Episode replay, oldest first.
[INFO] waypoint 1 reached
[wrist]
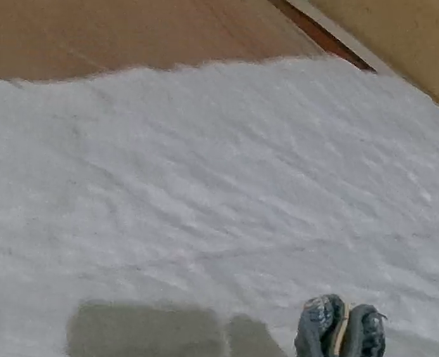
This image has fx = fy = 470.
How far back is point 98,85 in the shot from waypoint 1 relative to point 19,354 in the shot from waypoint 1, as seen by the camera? 25.3 cm farther.
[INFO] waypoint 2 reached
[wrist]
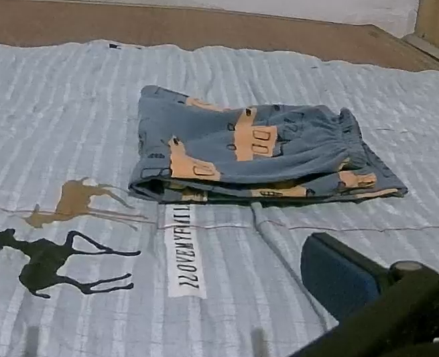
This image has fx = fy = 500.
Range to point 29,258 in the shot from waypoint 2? About 27.3 cm from the camera.
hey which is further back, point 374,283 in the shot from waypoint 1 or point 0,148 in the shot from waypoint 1 Point 0,148 in the shot from waypoint 1 lies farther out.
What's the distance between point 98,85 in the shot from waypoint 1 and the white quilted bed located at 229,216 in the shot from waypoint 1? Best guess: 24.7 cm.
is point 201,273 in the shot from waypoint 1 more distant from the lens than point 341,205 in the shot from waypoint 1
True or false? false
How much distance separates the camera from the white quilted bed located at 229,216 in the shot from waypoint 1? Maybe 38.8 cm.
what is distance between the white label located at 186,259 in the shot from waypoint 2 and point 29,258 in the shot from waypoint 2 9.4 cm or so.
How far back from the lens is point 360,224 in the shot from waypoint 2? Approximately 36.7 cm.
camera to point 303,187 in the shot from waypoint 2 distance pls Point 303,187 in the shot from waypoint 2 sits about 37.9 cm away.
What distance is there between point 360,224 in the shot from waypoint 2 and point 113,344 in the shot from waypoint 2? ~21.6 cm
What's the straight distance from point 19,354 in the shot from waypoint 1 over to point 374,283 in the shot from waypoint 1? About 27.1 cm, straight-line.
